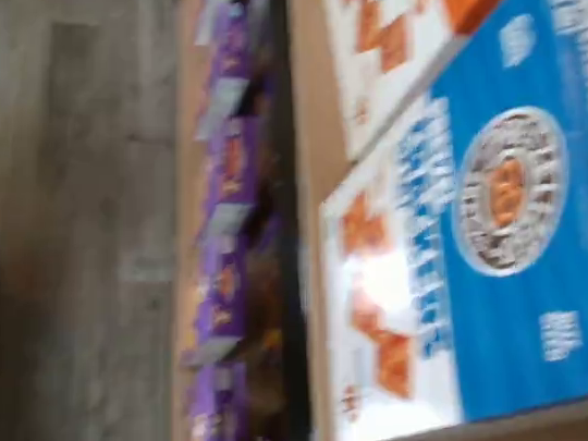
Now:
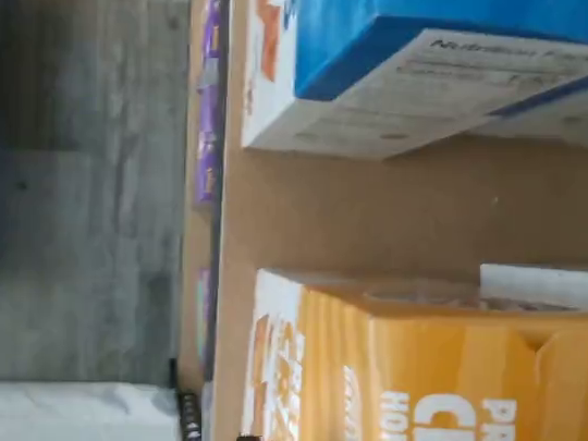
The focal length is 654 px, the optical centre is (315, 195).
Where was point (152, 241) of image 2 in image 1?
out of view
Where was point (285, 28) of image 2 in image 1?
[427, 357]
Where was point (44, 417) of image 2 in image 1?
out of view
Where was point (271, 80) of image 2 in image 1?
[403, 396]
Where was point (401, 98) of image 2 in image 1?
[555, 416]
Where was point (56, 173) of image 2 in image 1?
out of view
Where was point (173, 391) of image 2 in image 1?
out of view
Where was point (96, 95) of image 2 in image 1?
[78, 384]
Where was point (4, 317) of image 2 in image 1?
out of view
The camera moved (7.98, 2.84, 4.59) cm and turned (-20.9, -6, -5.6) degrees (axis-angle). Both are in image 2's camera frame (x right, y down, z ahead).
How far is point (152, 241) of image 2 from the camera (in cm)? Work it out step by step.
Match in image 1: out of view, so can't triangulate
Depth by eye ≈ 101.3 cm
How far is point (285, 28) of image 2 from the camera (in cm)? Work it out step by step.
Match in image 1: (427, 357)
Lens distortion: small
Without the rotation = (427, 357) rotated by (20.9, 6, 5.6) degrees = (491, 129)
Disparity in x = 491 - 285 = 206 px
Pixels from centre = 491 - 315 = 176 px
Depth = (focal length * move right - pixels from centre * move ahead) / disparity = (654 * 7.98 - 176 * 4.59) / 206 = (5218.92 - 807.84) / 206 = 4411.08 / 206 = 21.4 cm
